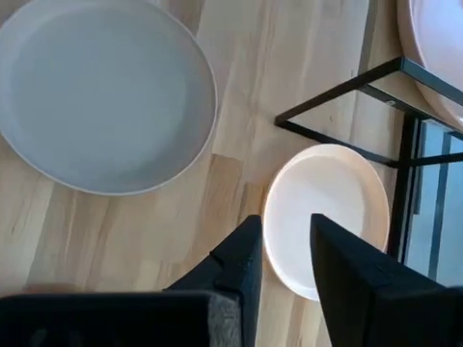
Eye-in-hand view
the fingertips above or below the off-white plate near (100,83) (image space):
below
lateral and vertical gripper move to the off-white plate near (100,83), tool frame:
15.9 centimeters left, then 3.3 centimeters up
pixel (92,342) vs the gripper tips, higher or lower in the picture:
lower
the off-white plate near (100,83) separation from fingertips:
26.2 centimeters
